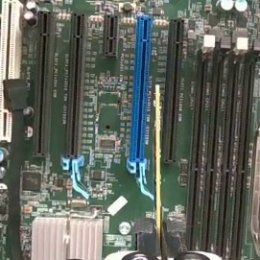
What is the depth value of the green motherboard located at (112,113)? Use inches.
9.6 in
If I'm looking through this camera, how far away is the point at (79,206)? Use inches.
9.7 in
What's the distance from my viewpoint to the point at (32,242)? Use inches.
9.6 in
